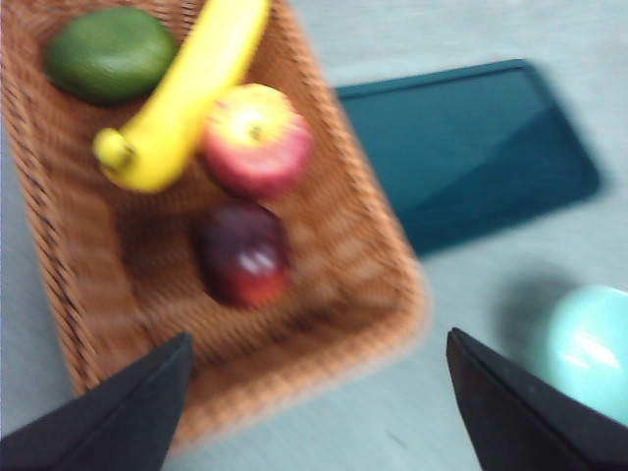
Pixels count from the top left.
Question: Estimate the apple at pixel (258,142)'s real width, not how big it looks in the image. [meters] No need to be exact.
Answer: The apple at pixel (258,142): about 0.07m.

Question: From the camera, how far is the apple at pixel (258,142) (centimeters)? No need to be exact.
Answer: Looks like 27cm.

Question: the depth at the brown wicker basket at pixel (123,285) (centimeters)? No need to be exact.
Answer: 28cm from the camera.

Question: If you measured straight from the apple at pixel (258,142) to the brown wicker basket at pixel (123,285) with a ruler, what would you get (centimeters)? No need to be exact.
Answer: Looks like 12cm.

